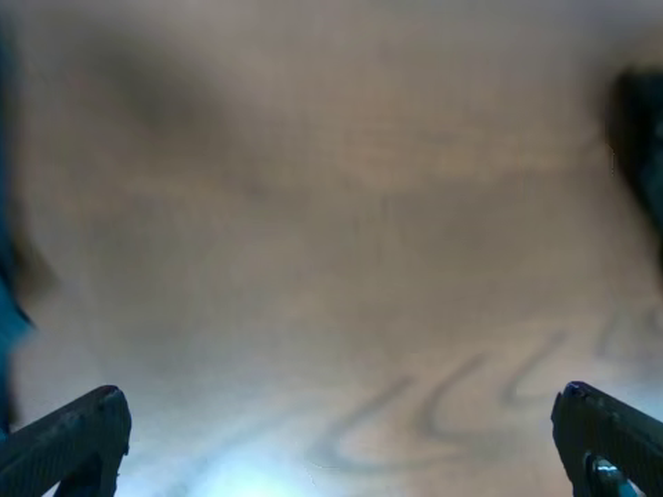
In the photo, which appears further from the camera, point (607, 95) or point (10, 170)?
point (607, 95)

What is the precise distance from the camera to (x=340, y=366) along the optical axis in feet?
1.236

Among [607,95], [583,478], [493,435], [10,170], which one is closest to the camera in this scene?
[583,478]

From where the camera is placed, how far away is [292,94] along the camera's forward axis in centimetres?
40.6

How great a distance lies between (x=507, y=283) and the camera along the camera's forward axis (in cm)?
45.4

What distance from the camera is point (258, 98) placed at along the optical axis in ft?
1.296

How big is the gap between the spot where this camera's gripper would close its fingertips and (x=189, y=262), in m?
0.279

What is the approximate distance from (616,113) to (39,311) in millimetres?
662

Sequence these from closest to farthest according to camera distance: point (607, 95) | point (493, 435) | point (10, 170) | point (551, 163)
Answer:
1. point (10, 170)
2. point (493, 435)
3. point (551, 163)
4. point (607, 95)

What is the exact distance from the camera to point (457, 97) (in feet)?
1.560

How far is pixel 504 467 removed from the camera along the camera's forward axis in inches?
16.33

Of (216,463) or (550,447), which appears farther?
(550,447)

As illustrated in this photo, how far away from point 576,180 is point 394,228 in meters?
0.258

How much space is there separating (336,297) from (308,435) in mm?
113

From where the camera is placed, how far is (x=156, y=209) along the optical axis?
348mm

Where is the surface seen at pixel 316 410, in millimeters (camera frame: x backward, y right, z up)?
(-363, -11, -131)

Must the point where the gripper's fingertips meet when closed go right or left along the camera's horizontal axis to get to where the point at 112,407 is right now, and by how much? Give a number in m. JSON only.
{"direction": "left", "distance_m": 0.045}

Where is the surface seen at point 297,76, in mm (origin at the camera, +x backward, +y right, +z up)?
(-412, -31, 158)

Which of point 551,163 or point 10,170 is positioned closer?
point 10,170

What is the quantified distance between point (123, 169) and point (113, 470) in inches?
11.70

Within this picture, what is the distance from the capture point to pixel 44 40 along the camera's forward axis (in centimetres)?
34.1

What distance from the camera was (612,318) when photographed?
49.9 centimetres

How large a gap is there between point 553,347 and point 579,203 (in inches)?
6.85

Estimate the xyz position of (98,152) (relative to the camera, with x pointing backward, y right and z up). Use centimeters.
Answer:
(-34.1, -17.5, 7.2)

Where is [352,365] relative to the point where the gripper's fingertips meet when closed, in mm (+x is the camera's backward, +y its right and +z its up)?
(-285, 17, -65)

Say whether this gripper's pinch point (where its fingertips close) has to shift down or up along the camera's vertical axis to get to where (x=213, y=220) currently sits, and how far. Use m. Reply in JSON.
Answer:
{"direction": "up", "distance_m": 0.056}

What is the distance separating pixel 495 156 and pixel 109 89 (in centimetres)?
37.2
